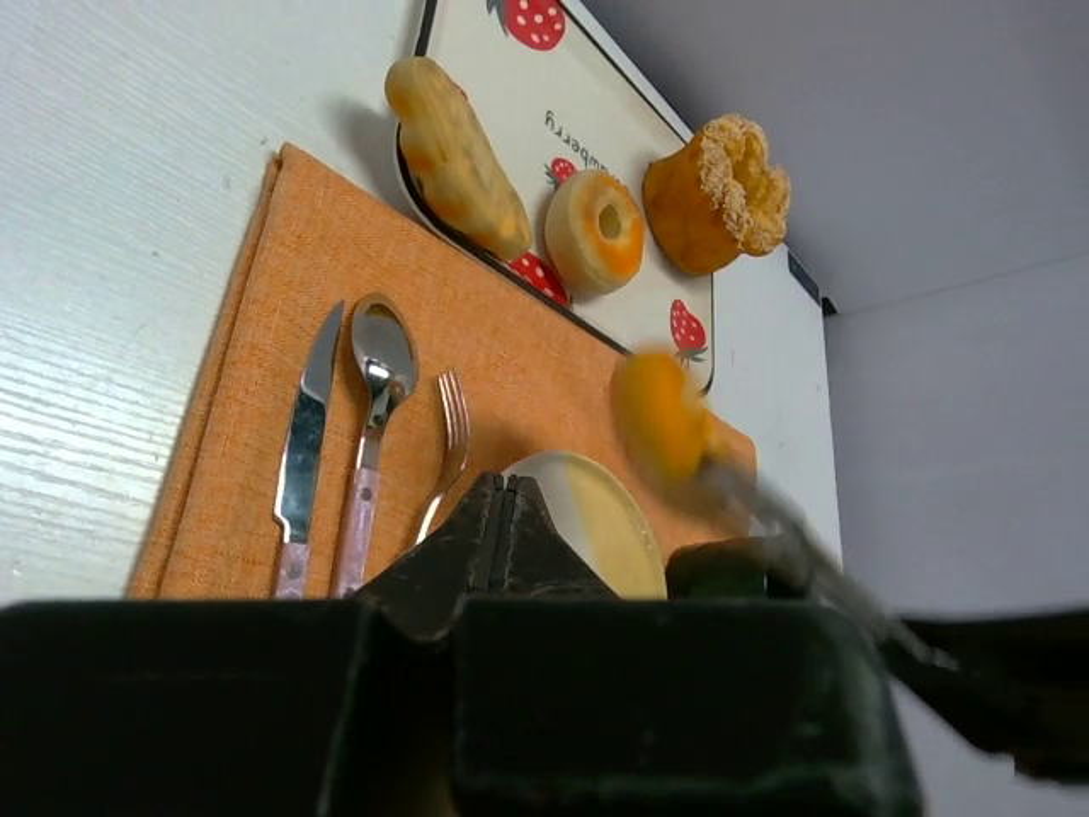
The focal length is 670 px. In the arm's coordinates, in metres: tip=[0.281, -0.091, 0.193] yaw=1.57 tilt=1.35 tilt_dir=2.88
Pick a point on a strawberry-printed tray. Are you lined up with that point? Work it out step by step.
Strawberry-printed tray: pixel (557, 109)
Going straight down, the gripper lands at: (189, 554)
Offset right in the image ~ 0.209 m
Offset up in the image ~ 0.362 m
Image right, in the arm's axes = (cos(yaw), sin(yaw)) = (cos(1.57), sin(1.57)) = (0.001, 1.000)
Image up, in the arm's axes = (-sin(yaw), cos(yaw)) = (-1.000, 0.001)
Move = offset right * image right + offset up * image up = 0.209 * (0.001, 1.000) + 0.362 * (-1.000, 0.001) = (-0.362, 0.209) m
Goal = tip + move = (0.281, -0.091) + (-0.362, 0.209) = (-0.081, 0.118) m
Length of the move = sqrt((-0.362)**2 + 0.209**2) = 0.418 m
Lined up (within 0.02 m)? 0.418 >= 0.02, so no
